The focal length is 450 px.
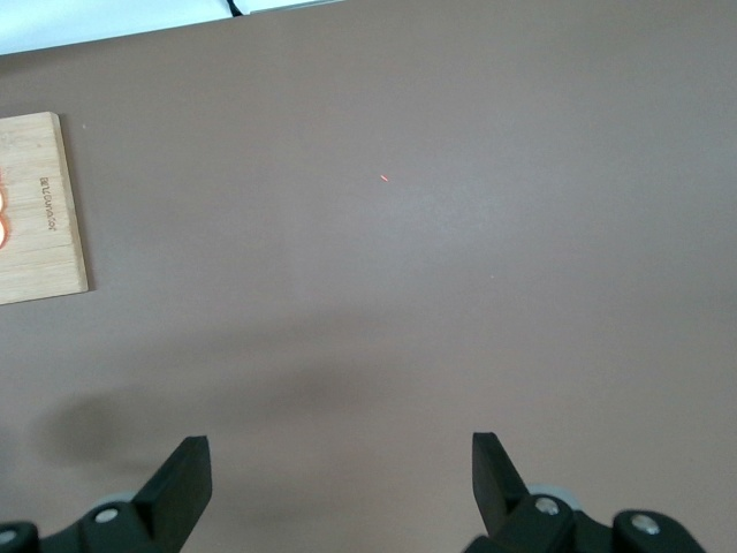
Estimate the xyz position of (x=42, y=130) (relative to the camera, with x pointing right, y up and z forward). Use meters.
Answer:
(-0.428, 0.192, 0.574)

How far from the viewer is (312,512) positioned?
23.85 inches

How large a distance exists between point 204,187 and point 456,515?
1.831 ft

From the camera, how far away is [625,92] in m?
0.576

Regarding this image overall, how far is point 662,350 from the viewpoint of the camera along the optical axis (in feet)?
1.935

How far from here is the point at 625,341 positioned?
590 millimetres

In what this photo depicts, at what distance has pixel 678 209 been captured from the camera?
1.908 feet

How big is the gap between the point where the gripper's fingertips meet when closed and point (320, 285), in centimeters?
43.6

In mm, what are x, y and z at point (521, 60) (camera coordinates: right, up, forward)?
(195, 284, 577)

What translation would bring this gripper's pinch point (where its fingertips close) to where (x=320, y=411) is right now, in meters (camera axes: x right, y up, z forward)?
(-0.057, -0.120, 0.436)

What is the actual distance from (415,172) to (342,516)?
0.475 metres

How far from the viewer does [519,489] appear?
0.377 feet

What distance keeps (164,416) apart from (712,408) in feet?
2.427

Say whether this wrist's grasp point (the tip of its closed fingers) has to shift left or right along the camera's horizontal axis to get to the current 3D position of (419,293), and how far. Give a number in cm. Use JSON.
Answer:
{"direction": "right", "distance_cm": 7.5}

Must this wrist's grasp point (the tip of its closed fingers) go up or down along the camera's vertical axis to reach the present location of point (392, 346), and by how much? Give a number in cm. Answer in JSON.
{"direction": "down", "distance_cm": 3.1}

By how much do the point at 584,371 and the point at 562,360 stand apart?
34 mm

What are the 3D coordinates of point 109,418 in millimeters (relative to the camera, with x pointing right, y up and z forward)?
(-357, -192, 604)

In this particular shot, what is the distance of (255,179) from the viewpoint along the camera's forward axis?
58.8 cm

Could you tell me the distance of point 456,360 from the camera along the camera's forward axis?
0.595 metres

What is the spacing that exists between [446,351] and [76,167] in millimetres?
551

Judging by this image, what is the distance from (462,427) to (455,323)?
0.467ft

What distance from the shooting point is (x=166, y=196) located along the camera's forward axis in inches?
23.25
